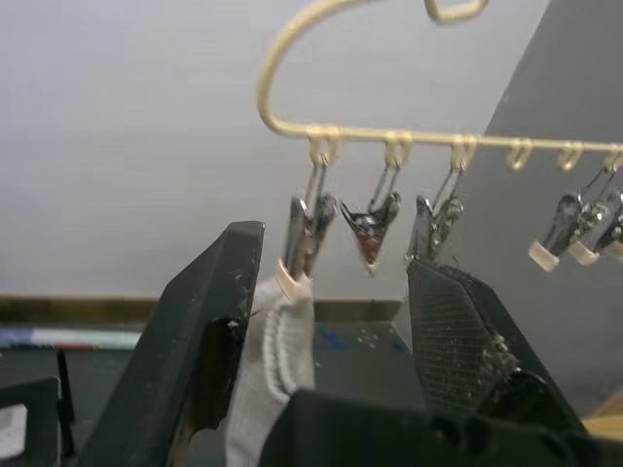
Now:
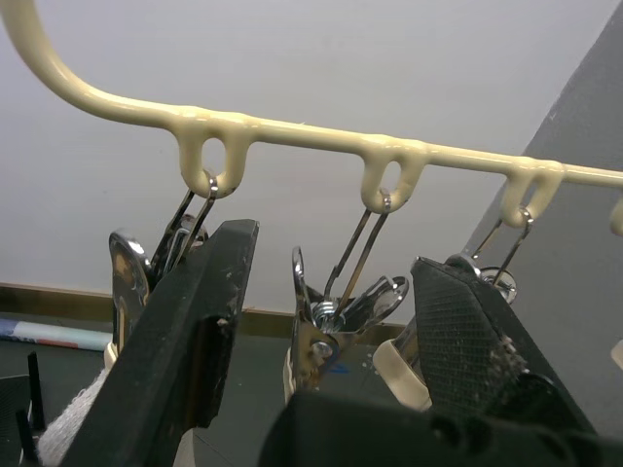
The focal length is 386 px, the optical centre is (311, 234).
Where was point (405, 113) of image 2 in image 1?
[380, 116]
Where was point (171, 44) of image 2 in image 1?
[171, 70]
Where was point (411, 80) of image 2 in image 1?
[383, 87]
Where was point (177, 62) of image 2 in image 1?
[177, 85]
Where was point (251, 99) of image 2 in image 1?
[245, 114]
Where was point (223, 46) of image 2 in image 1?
[217, 68]
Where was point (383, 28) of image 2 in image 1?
[356, 45]
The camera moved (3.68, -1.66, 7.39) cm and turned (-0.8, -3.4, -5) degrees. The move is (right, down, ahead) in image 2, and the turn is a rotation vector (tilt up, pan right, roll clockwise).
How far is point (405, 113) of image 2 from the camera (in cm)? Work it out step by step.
In image 1: (380, 116)
Lens distortion: small
Without the rotation = (380, 116) rotated by (0.8, 3.4, 5) degrees = (415, 116)
Shift in x = 415 - 405 = 10 px
Pixels from centre = 415 - 311 = 104 px
Depth = (focal length * move right - pixels from centre * move ahead) / shift = (386 * 3.68 - 104 * 7.39) / 10 = (1420.48 - 768.56) / 10 = 651.92 / 10 = 65.2 cm
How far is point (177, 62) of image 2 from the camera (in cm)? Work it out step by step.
In image 1: (177, 85)
Lens distortion: small
Without the rotation = (177, 85) rotated by (0.8, 3.4, 5) degrees = (215, 71)
Shift in x = 215 - 177 = 38 px
Pixels from centre = 215 - 311 = -96 px
Depth = (focal length * move right - pixels from centre * move ahead) / shift = (386 * 3.68 - (-96) * 7.39) / 38 = (1420.48 - (-709.44)) / 38 = 2129.92 / 38 = 56.1 cm
